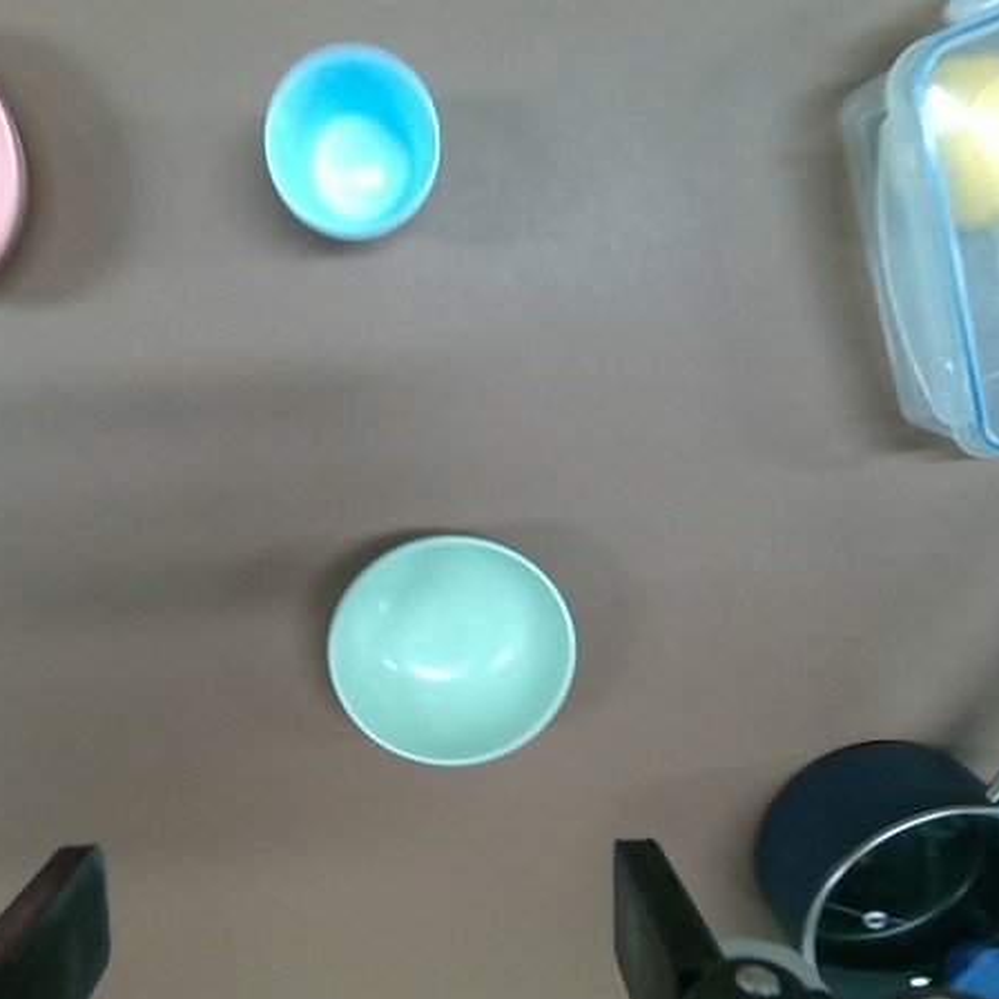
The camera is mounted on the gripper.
end effector aim correction toward the blue bowl at 353,123:
Left: 21 millimeters, up: 239 millimeters.
gripper approach distance the blue bowl at 353,123:
307 millimeters.
the green bowl at 451,652 left-right relation to gripper:
Right.
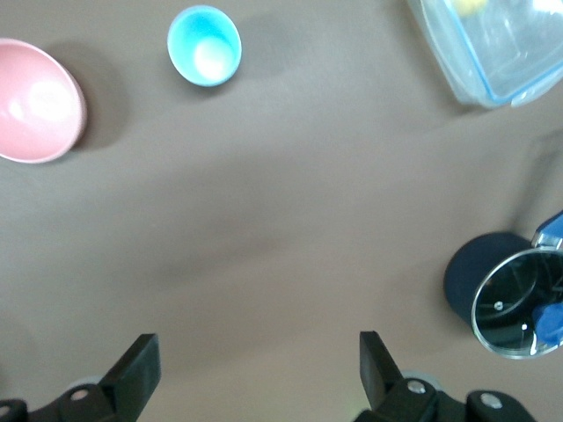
end effector aim correction toward the blue bowl at 204,39:
Left: 86 millimeters, up: 246 millimeters.
gripper approach distance the blue bowl at 204,39:
292 millimeters.
